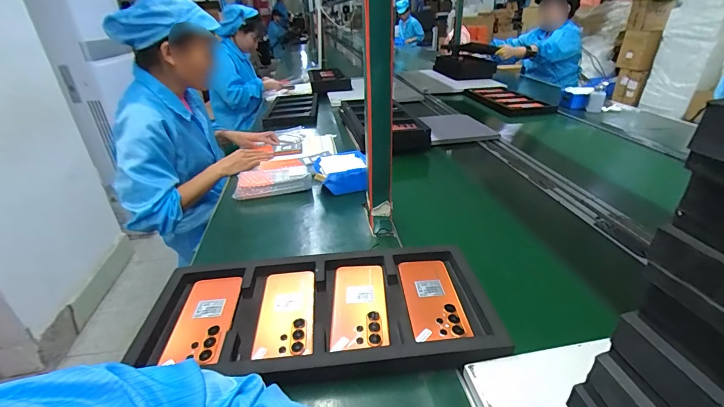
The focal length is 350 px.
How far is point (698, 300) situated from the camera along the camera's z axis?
166mm

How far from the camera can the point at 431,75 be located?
2.247m

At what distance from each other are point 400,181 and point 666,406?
3.334 feet

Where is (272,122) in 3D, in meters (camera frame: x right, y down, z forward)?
(-0.390, -0.354, 1.542)

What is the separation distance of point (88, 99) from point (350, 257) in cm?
193.1

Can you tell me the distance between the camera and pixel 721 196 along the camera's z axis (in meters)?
0.151

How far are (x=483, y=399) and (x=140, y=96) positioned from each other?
0.959 metres

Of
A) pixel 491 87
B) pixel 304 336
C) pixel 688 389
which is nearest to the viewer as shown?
pixel 688 389

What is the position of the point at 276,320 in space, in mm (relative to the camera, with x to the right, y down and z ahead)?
(-119, 163, 495)

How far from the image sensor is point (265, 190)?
871 mm

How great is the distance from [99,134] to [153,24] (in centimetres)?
136.2

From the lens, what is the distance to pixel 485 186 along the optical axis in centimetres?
123.2

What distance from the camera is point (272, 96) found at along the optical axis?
204.4 cm

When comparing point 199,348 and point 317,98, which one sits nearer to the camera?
point 199,348

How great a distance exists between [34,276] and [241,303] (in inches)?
55.13

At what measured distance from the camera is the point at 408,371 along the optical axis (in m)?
0.437

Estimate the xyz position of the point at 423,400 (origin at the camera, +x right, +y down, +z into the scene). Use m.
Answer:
(0.071, 0.229, 0.411)

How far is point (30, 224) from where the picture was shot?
1.366 metres

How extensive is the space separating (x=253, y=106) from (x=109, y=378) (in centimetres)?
193.3

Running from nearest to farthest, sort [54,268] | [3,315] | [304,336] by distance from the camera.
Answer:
[304,336] < [3,315] < [54,268]

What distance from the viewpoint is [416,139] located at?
3.547 feet

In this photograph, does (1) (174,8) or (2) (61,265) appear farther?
(2) (61,265)

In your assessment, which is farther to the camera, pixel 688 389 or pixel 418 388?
pixel 418 388
